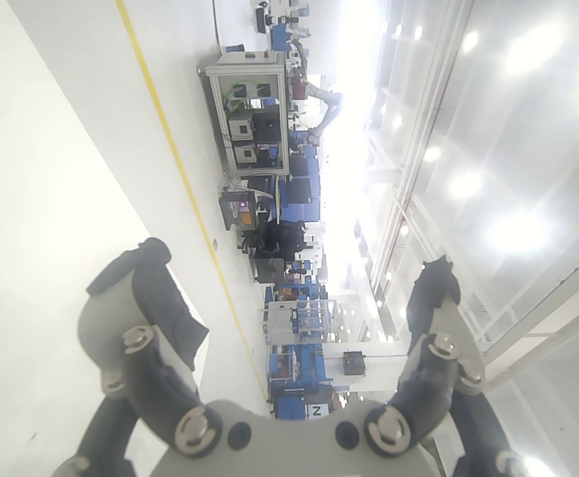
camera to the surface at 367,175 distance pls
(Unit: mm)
The camera is 6671 mm from the surface at 367,175.
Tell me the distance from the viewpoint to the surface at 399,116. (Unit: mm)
Close to 6421 mm.
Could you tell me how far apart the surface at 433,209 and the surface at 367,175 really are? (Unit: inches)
I'd say 75.1 in.
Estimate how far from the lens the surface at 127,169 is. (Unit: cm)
About 160.3 cm.
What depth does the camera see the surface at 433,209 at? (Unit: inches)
248.4 in, roughly.
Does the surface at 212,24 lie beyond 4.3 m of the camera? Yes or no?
no
